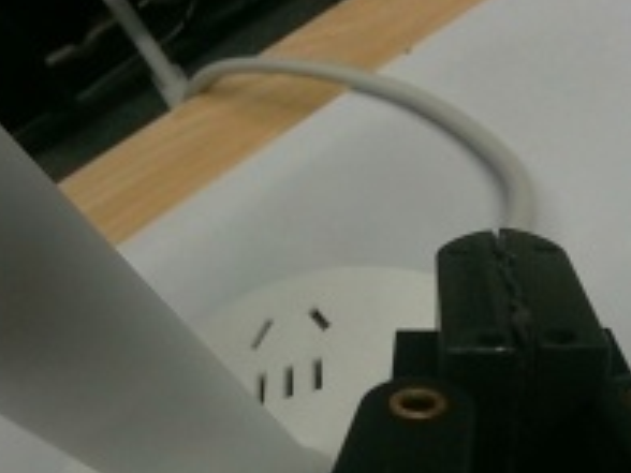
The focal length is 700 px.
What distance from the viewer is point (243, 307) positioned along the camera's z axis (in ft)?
0.560

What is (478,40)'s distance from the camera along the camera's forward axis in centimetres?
25.5

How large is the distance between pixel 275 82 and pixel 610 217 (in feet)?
0.592

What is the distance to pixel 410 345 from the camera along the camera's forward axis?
0.088m

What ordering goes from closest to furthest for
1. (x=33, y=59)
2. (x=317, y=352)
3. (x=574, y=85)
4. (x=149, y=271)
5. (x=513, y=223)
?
1. (x=317, y=352)
2. (x=513, y=223)
3. (x=574, y=85)
4. (x=149, y=271)
5. (x=33, y=59)

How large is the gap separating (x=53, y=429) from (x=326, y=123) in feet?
0.605

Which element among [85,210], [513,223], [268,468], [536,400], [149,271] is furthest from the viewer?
[85,210]

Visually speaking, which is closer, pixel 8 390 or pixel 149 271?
pixel 8 390

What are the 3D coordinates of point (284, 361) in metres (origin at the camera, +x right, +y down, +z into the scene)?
(-0.006, 0.027, 0.154)

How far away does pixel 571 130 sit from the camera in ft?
0.677

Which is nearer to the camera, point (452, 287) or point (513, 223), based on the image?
point (452, 287)

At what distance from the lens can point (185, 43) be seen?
1.925 meters

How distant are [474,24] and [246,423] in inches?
8.15

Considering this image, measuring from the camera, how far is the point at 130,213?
0.303 metres

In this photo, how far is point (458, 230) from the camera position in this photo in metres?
0.199

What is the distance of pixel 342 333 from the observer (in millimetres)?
152

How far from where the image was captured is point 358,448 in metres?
0.064

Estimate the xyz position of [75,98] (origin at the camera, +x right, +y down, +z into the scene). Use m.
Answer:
(-0.603, -0.354, 1.935)

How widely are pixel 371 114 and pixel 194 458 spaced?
0.566 feet

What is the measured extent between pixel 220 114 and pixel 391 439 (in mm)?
276

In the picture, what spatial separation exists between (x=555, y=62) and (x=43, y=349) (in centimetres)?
19.8

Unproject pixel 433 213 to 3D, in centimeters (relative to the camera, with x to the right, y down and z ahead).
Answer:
(3.6, -0.7, 20.7)
